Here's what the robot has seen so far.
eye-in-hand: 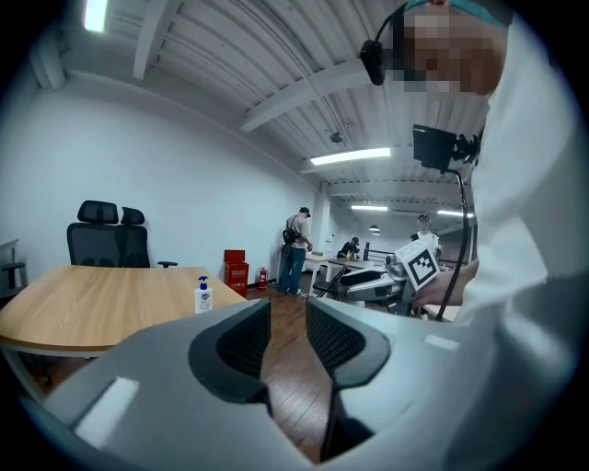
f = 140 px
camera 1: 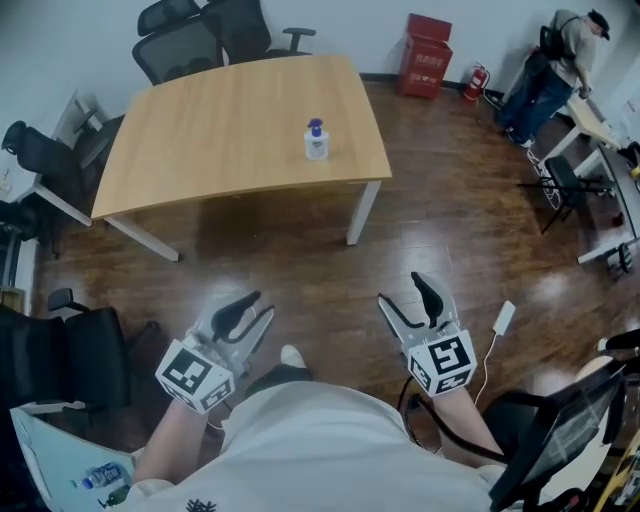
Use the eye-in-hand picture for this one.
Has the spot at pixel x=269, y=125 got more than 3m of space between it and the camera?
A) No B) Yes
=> A
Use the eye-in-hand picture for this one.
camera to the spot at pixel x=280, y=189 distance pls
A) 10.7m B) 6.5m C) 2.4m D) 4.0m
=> C
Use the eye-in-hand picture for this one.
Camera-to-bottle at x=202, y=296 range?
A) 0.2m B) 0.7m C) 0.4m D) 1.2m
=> C
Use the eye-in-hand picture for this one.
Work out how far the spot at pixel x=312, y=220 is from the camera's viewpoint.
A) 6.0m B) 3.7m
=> B
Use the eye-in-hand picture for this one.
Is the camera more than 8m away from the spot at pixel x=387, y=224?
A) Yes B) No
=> B
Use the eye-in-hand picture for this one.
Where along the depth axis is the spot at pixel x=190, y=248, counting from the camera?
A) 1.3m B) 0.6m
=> A
